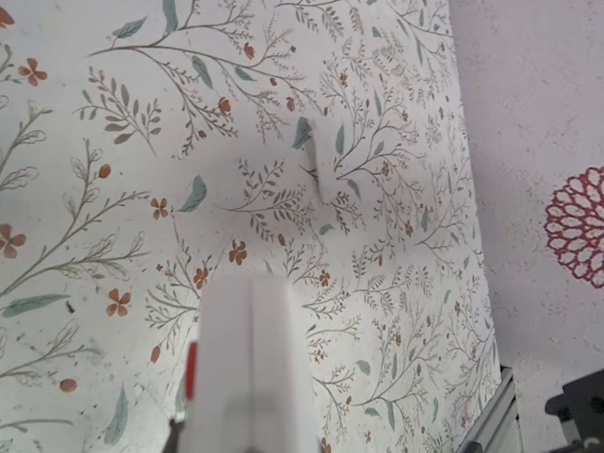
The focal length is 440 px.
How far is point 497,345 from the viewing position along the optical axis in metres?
0.811

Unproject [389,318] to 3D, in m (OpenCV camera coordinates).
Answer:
(0.084, 0.085, 0.470)

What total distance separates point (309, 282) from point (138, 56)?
20.5 centimetres

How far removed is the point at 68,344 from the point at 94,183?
7.5cm

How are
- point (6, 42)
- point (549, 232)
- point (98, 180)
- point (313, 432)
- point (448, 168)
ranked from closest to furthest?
point (313, 432) < point (6, 42) < point (98, 180) < point (448, 168) < point (549, 232)

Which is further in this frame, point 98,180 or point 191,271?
point 191,271

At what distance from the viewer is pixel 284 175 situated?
34.7 cm

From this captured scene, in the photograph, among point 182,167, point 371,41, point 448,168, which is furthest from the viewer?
point 448,168

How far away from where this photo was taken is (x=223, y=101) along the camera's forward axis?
0.297 m

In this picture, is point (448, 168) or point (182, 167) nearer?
point (182, 167)

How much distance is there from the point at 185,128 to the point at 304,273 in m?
0.147

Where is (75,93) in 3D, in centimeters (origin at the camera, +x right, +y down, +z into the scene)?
(-11.6, -6.4, 21.1)

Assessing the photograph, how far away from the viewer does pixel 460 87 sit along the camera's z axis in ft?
2.564

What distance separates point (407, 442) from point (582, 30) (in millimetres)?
589

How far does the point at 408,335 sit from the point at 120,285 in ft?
1.153

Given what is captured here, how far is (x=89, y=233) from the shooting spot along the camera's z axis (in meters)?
0.214

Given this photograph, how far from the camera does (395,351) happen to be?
0.474 m

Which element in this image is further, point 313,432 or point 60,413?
point 60,413

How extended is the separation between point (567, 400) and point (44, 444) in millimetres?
228

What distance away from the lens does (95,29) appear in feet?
0.728

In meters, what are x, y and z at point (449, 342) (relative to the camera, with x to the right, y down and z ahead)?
(0.179, 0.133, 0.596)

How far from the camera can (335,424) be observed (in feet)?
1.239

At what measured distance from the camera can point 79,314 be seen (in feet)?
0.684
